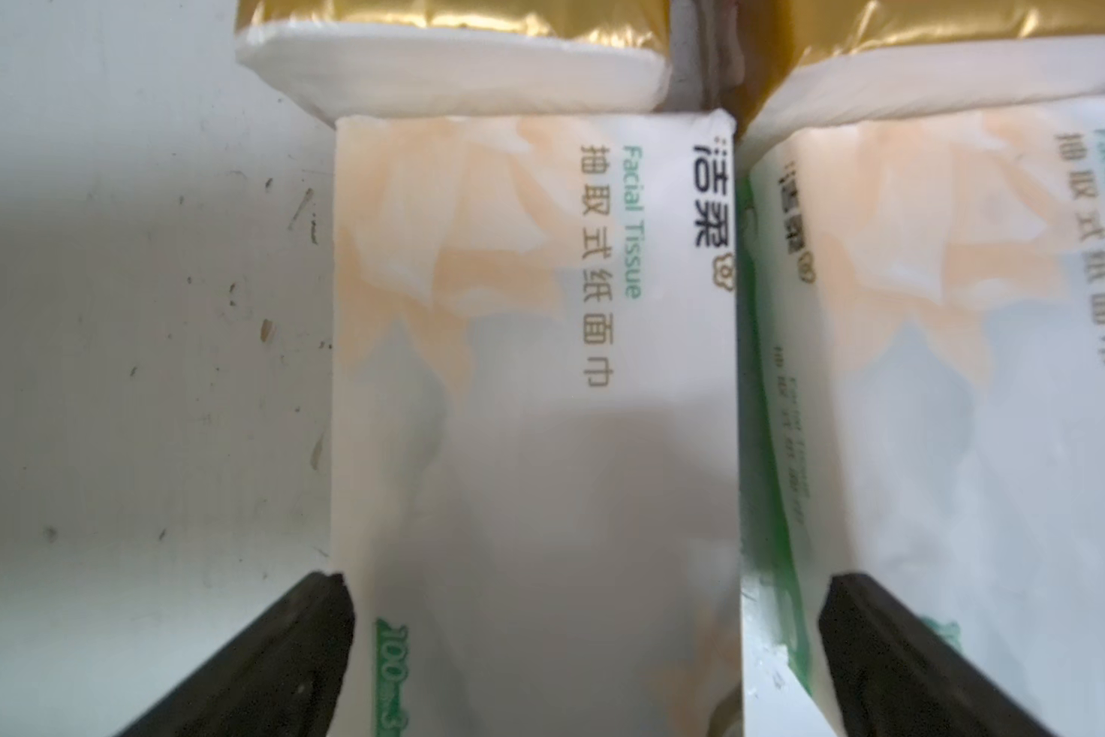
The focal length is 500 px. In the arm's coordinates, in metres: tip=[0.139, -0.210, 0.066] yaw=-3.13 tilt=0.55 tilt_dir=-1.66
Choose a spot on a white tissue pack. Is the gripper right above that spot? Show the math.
White tissue pack: at (538, 533)
Going straight down, the gripper lands at: (587, 588)
Error right in the image ≈ -0.009 m
Error up in the image ≈ 0.010 m
Image right, in the arm's axes = (cos(yaw), sin(yaw)) = (cos(-3.13), sin(-3.13)) = (-1.000, -0.012)
Image up, in the arm's axes = (-sin(yaw), cos(yaw)) = (0.012, -1.000)
Move = error right · image right + error up · image up = -0.009 · (-1.000, -0.012) + 0.010 · (0.012, -1.000) = (0.009, -0.010) m
Goal = tip + move = (0.139, -0.210) + (0.009, -0.010) = (0.148, -0.220) m
Length of the move = √(0.009² + (-0.010)²) = 0.013 m
Lined up (within 0.02 m)? 0.013 < 0.02, so yes
